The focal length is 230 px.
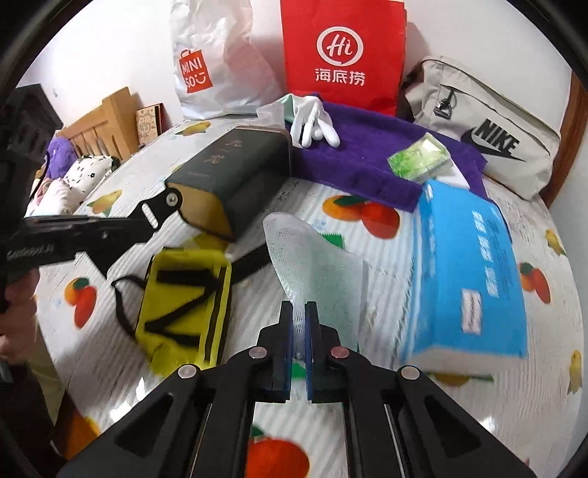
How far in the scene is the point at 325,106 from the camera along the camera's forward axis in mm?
360

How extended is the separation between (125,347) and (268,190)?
206 mm

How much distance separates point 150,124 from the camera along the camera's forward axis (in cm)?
62.3

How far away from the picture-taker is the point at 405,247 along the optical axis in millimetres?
200

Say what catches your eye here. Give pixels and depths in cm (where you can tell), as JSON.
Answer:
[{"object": "blue tissue pack", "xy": [467, 265], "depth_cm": 11.8}, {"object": "yellow pouch", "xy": [184, 298], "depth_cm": 15.3}, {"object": "purple towel", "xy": [368, 147], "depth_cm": 30.9}, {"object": "green tissue packet", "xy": [419, 158], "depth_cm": 21.8}, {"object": "grey Nike bag", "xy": [489, 136]}, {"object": "translucent white mesh bag", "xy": [316, 265]}]

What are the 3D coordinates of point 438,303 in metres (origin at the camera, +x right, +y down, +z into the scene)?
(0.080, 0.030, 0.109)

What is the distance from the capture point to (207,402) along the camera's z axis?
0.06m

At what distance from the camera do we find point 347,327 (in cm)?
14.7

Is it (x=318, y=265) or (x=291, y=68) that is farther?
(x=291, y=68)

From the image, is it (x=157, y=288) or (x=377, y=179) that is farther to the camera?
(x=377, y=179)

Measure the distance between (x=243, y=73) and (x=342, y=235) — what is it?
37.2 cm

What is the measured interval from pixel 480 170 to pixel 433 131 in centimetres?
10.7

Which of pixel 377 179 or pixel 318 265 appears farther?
pixel 377 179

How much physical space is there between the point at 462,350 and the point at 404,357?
51 millimetres

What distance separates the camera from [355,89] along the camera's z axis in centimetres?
33.7

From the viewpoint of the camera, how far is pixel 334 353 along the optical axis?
3.13 inches

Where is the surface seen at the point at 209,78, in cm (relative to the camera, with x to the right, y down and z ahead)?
(-17.2, -33.2, 31.8)

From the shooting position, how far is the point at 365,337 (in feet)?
0.49
